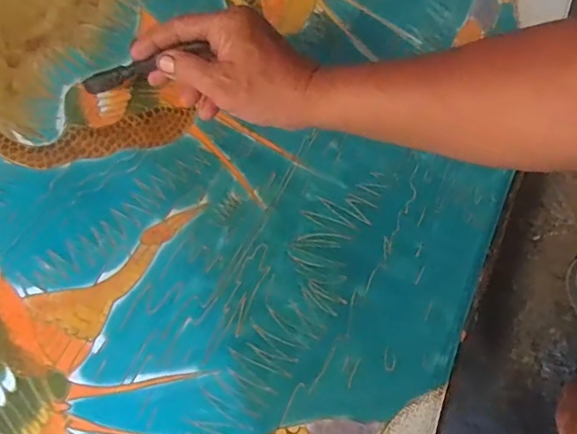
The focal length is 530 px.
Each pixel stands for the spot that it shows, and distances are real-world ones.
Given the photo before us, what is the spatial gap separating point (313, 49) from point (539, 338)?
0.512 metres

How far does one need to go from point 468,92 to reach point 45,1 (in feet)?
1.284

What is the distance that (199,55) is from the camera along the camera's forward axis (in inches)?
16.42

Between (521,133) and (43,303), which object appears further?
(43,303)

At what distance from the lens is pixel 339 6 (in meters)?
0.598

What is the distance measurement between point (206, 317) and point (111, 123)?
0.645 feet

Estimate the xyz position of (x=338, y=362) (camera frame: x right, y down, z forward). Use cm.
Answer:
(4.4, 12.9, 47.2)

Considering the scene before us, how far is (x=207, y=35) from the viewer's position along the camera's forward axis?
0.409 metres

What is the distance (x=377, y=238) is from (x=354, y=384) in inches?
5.51

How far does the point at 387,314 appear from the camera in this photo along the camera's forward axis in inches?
19.62

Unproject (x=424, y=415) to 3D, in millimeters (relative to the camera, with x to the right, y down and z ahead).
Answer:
(121, 177, 475)

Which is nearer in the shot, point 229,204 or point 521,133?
point 521,133

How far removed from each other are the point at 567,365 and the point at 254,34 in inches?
25.06

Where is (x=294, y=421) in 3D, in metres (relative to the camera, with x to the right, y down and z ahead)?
(0.005, 0.170, 0.445)

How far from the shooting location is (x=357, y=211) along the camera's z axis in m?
0.527

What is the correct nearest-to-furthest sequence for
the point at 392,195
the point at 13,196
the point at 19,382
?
the point at 19,382, the point at 13,196, the point at 392,195

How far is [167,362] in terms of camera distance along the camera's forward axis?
433 mm

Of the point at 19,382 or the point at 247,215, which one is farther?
the point at 247,215

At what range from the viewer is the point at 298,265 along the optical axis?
49.3cm

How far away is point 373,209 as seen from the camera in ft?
1.746

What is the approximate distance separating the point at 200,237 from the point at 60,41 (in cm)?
22.3

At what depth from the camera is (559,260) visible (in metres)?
0.777

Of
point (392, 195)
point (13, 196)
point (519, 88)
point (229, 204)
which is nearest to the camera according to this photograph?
point (519, 88)
